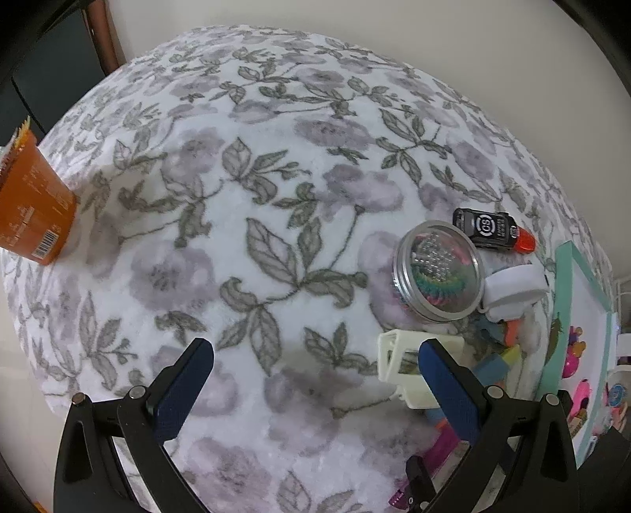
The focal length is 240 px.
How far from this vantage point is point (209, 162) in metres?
0.184

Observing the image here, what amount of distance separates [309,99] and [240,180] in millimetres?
136

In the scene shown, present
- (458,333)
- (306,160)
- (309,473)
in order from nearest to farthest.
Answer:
(309,473)
(458,333)
(306,160)

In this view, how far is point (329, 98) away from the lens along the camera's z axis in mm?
225

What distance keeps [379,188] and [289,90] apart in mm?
168

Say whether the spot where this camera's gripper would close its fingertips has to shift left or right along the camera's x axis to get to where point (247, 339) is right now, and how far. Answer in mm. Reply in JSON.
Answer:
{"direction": "left", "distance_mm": 42}

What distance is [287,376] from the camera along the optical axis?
143mm

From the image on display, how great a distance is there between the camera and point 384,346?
0.492 ft

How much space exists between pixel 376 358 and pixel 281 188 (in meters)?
0.144

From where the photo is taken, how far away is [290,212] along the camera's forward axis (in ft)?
0.579

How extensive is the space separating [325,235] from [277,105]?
0.165 meters

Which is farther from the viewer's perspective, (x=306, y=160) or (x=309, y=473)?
(x=306, y=160)

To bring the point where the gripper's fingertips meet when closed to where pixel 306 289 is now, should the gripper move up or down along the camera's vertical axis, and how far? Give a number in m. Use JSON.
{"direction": "up", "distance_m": 0.023}

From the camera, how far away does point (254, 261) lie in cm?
16.3

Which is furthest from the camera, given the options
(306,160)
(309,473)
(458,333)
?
(306,160)

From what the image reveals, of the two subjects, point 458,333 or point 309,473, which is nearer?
point 309,473

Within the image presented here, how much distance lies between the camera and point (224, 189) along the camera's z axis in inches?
6.99

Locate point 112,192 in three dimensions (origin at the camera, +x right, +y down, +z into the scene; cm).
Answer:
(-20.0, -7.8, 16.8)

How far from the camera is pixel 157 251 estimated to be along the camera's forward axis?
157 millimetres

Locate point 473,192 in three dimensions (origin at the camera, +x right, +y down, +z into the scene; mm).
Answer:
(167, -83, 206)

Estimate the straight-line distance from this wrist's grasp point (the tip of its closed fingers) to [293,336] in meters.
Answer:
0.026

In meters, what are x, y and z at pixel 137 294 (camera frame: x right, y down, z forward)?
(-0.133, 0.017, 0.146)

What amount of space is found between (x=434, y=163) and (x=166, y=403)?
0.277m

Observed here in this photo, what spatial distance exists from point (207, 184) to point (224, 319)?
111 mm

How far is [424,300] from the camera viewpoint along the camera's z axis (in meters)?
0.133

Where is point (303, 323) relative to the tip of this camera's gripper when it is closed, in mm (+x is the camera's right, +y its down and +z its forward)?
(-7, -1, 24)

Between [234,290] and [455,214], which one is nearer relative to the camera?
[234,290]
